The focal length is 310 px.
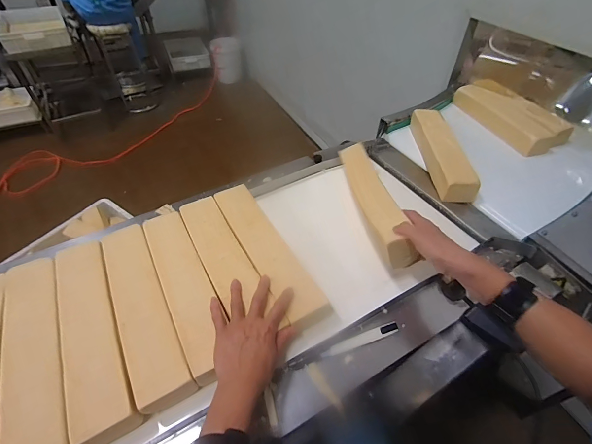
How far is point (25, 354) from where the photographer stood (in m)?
0.459

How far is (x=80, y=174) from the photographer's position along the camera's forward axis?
1.997m

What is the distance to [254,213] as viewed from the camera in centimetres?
67.2

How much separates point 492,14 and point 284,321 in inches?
59.27

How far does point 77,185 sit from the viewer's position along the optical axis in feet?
6.536

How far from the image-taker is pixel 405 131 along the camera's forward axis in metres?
1.006

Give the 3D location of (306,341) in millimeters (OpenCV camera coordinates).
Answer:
(18, 203, 516)

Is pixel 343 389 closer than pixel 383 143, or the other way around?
pixel 343 389

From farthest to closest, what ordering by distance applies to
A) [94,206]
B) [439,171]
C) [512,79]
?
[94,206] > [512,79] > [439,171]

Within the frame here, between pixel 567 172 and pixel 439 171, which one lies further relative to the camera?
pixel 567 172

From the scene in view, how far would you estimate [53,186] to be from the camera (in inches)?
77.07

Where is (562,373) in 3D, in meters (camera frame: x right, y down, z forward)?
(0.330, 0.188, 0.370)

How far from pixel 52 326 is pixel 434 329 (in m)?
0.649

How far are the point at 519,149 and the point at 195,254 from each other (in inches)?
37.06

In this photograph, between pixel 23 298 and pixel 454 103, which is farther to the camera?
pixel 454 103

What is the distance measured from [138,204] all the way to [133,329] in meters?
1.799

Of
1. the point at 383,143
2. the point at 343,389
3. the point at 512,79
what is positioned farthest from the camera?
the point at 512,79

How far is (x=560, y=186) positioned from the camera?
3.378 feet

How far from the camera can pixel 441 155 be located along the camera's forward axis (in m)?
0.799

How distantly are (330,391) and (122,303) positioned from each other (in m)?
0.366

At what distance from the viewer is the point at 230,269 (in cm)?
56.0

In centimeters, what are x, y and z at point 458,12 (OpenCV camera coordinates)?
(69.4, -89.0, 136.5)

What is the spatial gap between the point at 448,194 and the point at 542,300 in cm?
39.5
